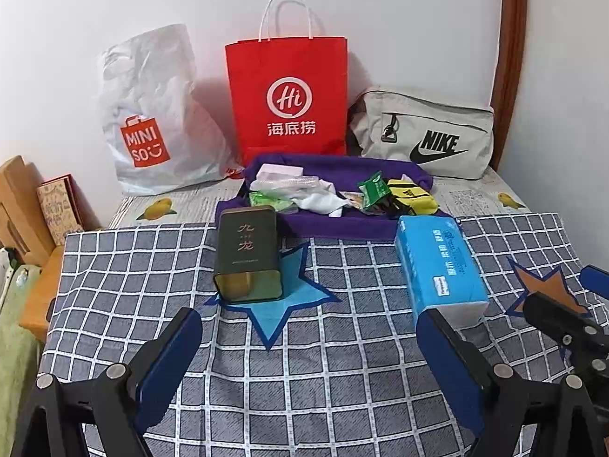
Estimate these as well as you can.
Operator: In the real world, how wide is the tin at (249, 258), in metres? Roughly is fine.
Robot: Probably around 0.08 m.
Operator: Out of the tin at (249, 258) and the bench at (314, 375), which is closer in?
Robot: Closer: the bench
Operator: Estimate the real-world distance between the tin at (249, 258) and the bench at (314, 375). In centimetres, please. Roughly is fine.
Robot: I get 15 cm.
